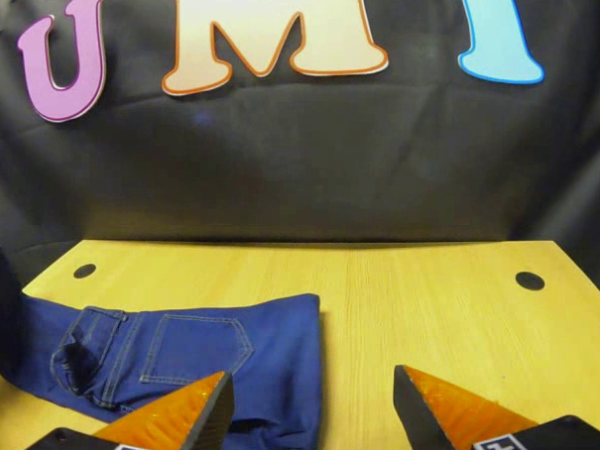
**Does the photo show a back pocket?**
yes

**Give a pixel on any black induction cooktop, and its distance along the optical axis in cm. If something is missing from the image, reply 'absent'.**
absent

**Checking: how far is the surface at (x=97, y=55) from my camera right now? Answer in cm.**
Seen from the camera, the surface at (x=97, y=55) lies at a depth of 40.1 centimeters.

